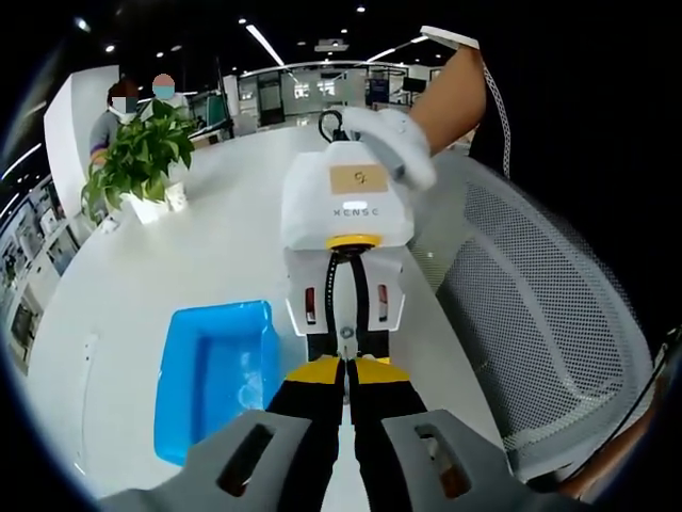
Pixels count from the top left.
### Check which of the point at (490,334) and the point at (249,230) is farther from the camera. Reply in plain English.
The point at (249,230).

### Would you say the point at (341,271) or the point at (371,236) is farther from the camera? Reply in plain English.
That's the point at (341,271).

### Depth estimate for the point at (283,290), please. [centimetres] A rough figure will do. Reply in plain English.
It's 29cm away.

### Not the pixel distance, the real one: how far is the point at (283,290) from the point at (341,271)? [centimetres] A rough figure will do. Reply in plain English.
8cm or so.

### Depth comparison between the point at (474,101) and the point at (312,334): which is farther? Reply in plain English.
The more distant is the point at (474,101).

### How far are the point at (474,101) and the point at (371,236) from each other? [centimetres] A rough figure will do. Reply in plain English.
Around 26cm, point to point.

